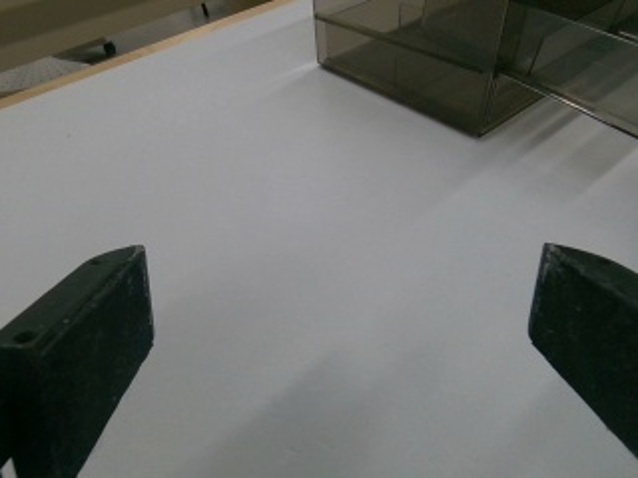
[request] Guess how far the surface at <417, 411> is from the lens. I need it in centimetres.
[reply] 13.6 cm
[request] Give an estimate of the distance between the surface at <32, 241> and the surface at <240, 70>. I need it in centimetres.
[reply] 18.6 cm
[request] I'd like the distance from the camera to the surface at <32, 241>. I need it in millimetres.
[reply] 201 mm
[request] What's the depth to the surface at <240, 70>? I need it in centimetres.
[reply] 31.3 cm
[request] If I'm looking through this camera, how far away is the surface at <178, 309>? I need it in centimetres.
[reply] 16.8 cm
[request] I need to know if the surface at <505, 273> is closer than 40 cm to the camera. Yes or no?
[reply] Yes
